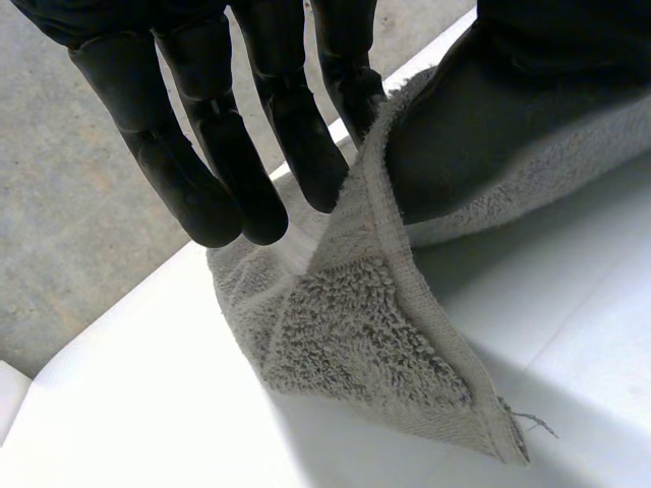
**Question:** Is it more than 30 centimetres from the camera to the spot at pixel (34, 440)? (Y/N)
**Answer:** Y

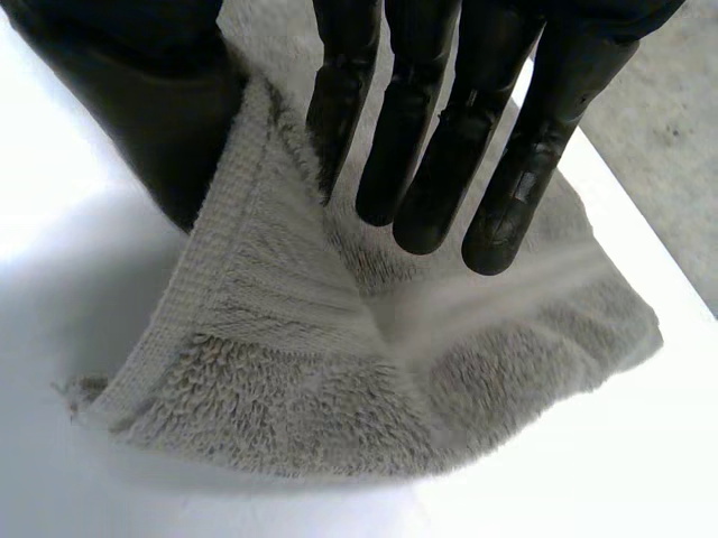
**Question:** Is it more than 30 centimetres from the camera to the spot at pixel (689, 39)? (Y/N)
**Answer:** Y

